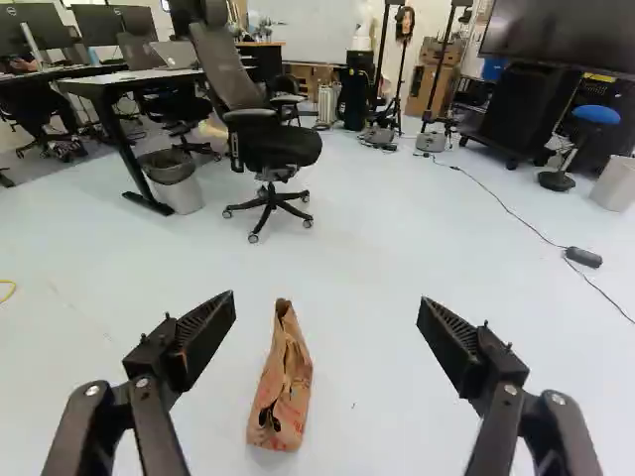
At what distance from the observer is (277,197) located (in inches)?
68.47

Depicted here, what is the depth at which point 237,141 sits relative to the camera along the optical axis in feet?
3.831

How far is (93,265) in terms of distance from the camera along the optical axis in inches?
54.85

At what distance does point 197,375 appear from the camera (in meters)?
0.132

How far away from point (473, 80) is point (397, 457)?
5444 mm

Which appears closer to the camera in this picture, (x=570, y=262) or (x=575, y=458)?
(x=575, y=458)

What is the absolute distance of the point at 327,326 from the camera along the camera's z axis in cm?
112.0

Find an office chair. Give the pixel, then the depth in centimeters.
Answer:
(267, 148), 129.0 centimeters

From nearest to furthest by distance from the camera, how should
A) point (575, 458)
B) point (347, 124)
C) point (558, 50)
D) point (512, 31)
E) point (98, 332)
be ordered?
point (575, 458), point (98, 332), point (558, 50), point (512, 31), point (347, 124)

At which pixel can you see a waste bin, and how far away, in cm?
(172,179), 159.8 cm

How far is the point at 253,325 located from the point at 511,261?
1.573 meters

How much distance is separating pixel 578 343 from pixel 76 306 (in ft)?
7.986

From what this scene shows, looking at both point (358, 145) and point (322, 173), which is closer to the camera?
point (322, 173)

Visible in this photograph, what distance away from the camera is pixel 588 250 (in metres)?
1.549

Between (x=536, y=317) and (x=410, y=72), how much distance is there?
461.9 cm

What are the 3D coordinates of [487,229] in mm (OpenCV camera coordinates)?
(1187, -140, 1724)

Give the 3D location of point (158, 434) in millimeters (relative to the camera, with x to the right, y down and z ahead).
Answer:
(-61, 67, 83)

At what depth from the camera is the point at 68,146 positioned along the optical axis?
2.723 m

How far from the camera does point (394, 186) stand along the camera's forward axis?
221.9 cm

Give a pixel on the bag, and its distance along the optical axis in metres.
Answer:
(281, 391), 0.627 metres
